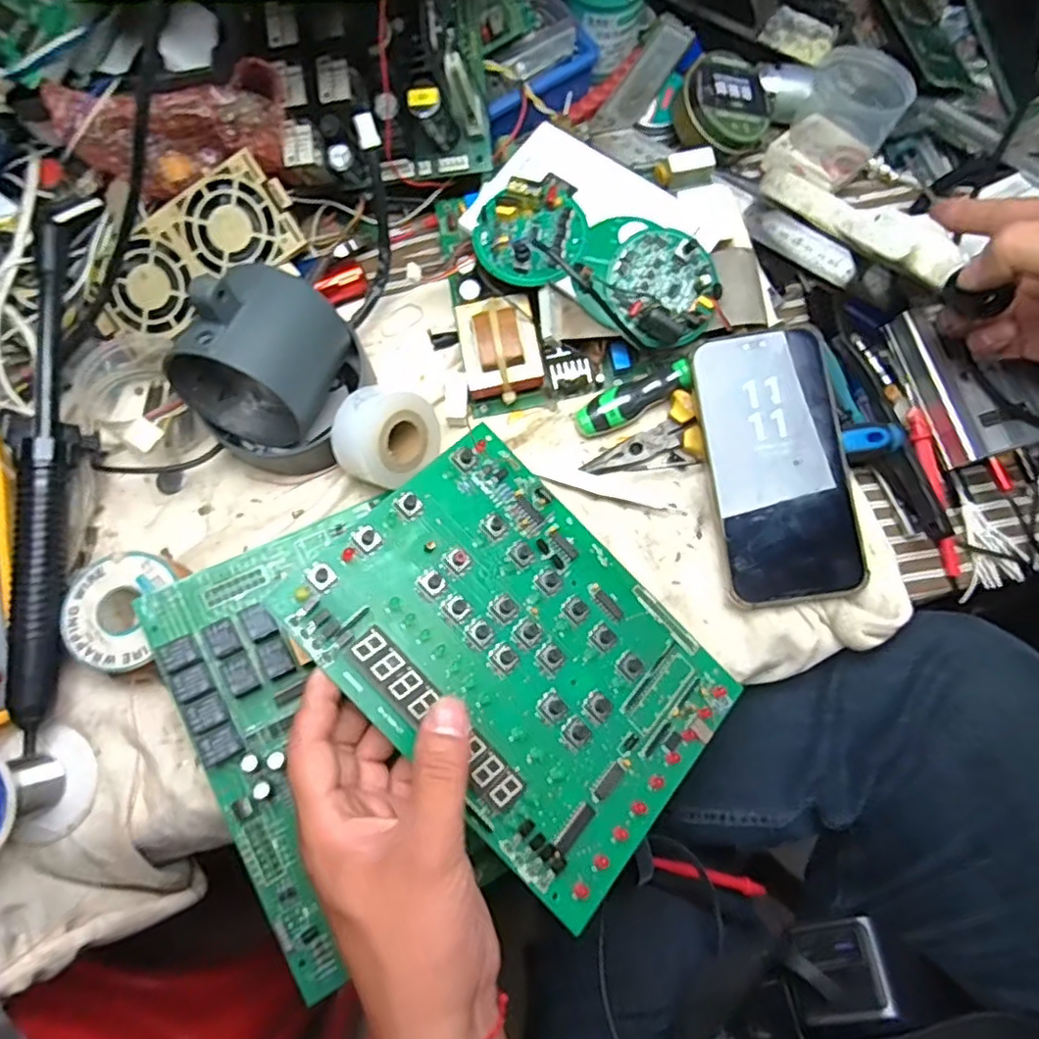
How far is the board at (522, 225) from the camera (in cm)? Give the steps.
Edge pixels: (470, 232), (587, 232)
Real size across the line of sight ≈ 7.3 cm
Apparent size = 587 - 470 = 117 px
Focal length ≈ 650 px
Distance from the camera = focal length · real size / apparent size = 650 · 7.3 / 117 = 40.6 cm
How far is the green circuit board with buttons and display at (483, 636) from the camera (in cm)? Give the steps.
Edge pixels: (366, 512), (660, 816)
Real size across the line of sight ≈ 22.4 cm
Apparent size = √((660 - 366)² + (816 - 512)²) = 423 px
Distance from the camera = focal length · real size / apparent size = 650 · 22.4 / 423 = 34.4 cm
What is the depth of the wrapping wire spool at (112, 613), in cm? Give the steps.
Edge pixels: (143, 551), (103, 673)
Real size across the line of sight ≈ 7.5 cm
Apparent size = √((143 - 103)² + (673 - 551)²) = 128 px
Distance from the camera = focal length · real size / apparent size = 650 · 7.5 / 128 = 38.1 cm
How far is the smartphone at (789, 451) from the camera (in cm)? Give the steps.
Edge pixels: (751, 333), (805, 600)
Real size across the line of sight ≈ 16.3 cm
Apparent size = √((805 - 751)² + (600 - 333)²) = 272 px
Distance from the camera = focal length · real size / apparent size = 650 · 16.3 / 272 = 39.0 cm
